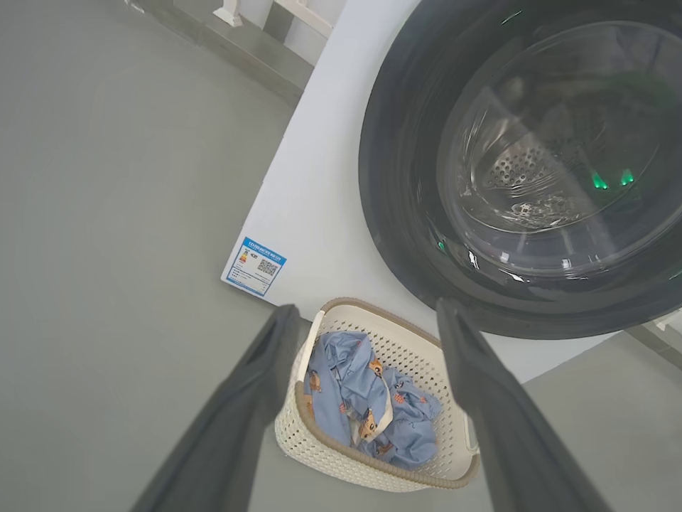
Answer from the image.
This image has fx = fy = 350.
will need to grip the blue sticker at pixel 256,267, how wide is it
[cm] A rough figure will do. Just about 6cm.
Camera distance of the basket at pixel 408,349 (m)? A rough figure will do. Depth: 0.58m.
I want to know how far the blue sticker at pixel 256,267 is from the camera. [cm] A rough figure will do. I'd estimate 52cm.
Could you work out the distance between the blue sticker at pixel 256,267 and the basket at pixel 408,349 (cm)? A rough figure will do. I get 28cm.
